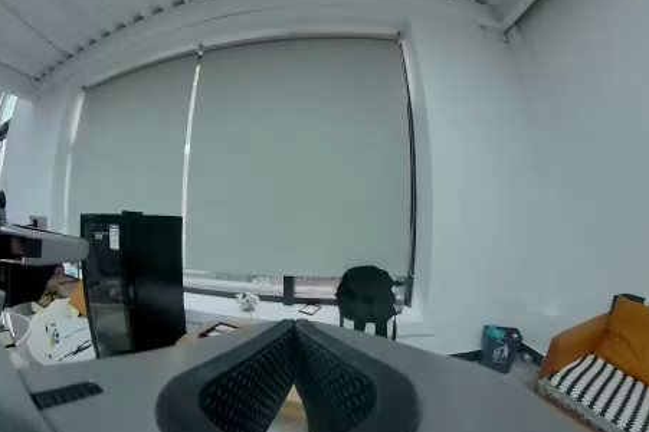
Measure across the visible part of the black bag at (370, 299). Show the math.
Physical size ~ 36.9 cm
Endpoints: (337, 291), (393, 305)
Size in the image = sqrt((393 - 337)**2 + (305 - 291)**2) = 58 px
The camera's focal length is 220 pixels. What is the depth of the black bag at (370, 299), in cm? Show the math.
Depth = focal length * physical size / size in the image = 220 * 36.9 / 58 = 140.0 cm
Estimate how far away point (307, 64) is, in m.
1.508
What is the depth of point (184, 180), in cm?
159.6
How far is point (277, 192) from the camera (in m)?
1.523
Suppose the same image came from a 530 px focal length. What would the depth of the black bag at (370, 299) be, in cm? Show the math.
Depth = focal length * physical size / size in the image = 530 * 36.9 / 58 = 337.2 cm
